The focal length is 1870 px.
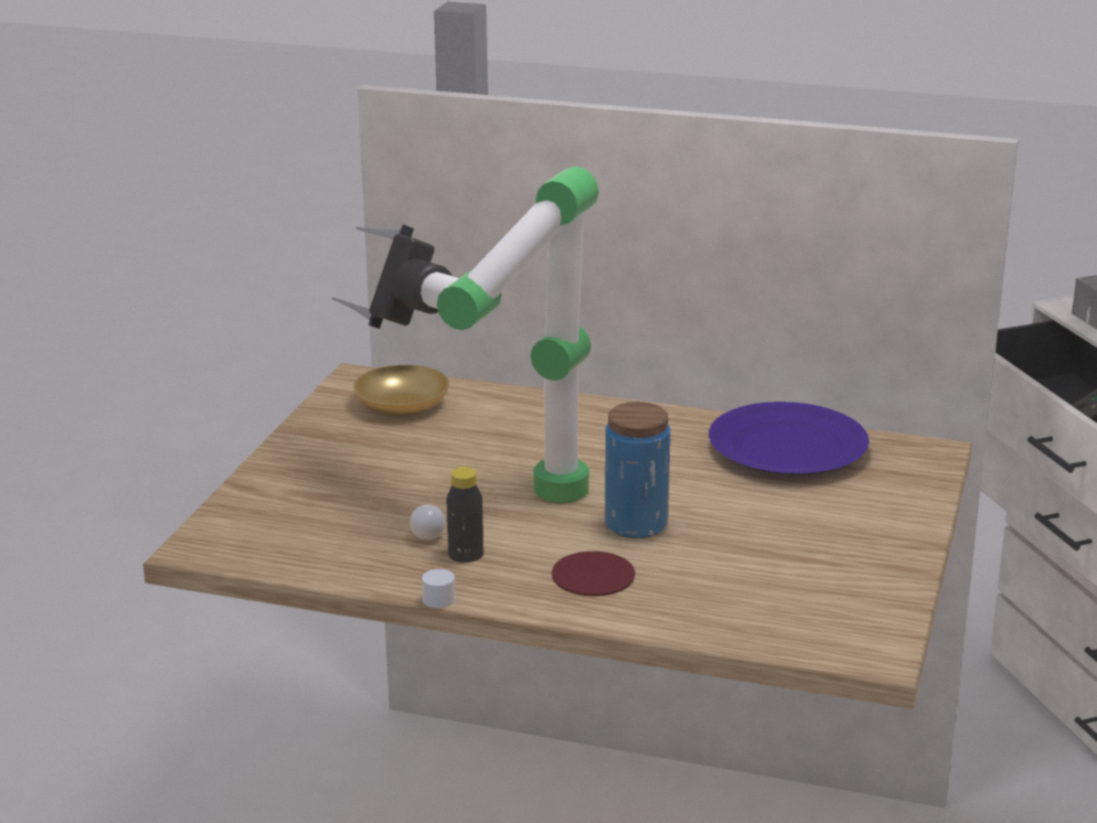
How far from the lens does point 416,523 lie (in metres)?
2.26

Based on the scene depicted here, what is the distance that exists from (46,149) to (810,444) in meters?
4.10

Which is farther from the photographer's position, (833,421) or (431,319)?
(431,319)

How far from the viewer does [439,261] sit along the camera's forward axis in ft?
9.19

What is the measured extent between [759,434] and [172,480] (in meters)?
1.79

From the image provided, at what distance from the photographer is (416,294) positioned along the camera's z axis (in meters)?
2.24

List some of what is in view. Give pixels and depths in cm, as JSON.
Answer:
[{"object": "cylinder", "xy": [438, 588], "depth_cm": 213.2}, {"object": "plate", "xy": [788, 437], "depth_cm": 252.2}]

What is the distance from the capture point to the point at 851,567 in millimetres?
2221

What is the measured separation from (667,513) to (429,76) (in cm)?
467.1

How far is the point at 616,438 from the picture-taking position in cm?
223.3

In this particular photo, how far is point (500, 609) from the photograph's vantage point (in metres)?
2.14

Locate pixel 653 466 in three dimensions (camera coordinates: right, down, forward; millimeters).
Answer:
(125, 66, 2241)

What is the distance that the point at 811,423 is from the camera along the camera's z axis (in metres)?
2.55

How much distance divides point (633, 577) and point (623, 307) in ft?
2.13

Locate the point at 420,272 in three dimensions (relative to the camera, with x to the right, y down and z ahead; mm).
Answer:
(-152, -167, 2239)

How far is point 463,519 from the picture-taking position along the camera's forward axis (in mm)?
2210

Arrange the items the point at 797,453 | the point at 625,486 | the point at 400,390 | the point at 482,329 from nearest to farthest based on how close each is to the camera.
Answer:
the point at 625,486
the point at 797,453
the point at 400,390
the point at 482,329

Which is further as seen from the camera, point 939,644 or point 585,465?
point 939,644
